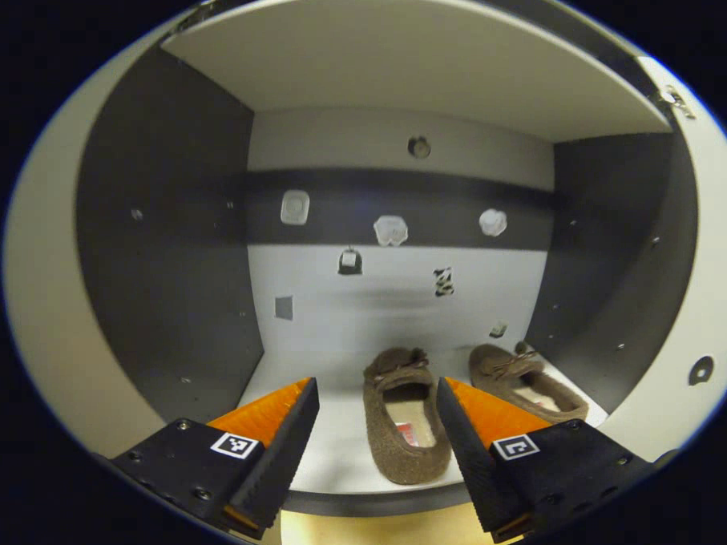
1. Between the spot at 547,185 and the spot at 394,224, what's the distance in inches?
11.5 inches
2. What distance separates the spot at 573,296 from the camera in inches?
12.0 inches
3. Now determine: the spot at 485,330 or the spot at 394,224, which is farther from the camera?
the spot at 485,330
4. Quick sanity check: the spot at 591,279 more than 30 inches out from the camera?
no
